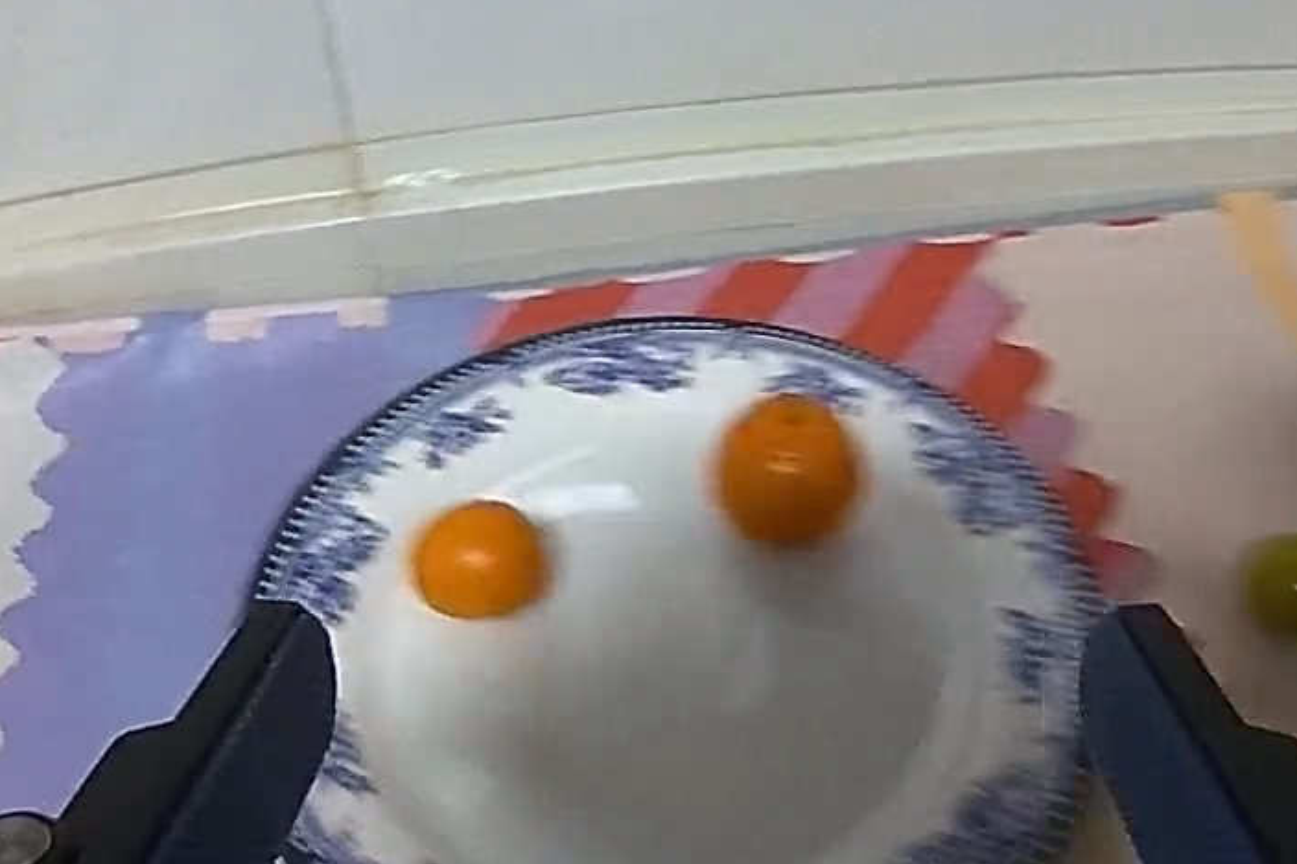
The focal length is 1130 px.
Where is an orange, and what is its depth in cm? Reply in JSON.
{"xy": [787, 476], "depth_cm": 28.2}
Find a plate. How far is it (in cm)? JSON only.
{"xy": [715, 791], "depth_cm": 24.1}
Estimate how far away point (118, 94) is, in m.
0.32
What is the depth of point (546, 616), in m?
0.28
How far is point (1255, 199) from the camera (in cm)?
40.2
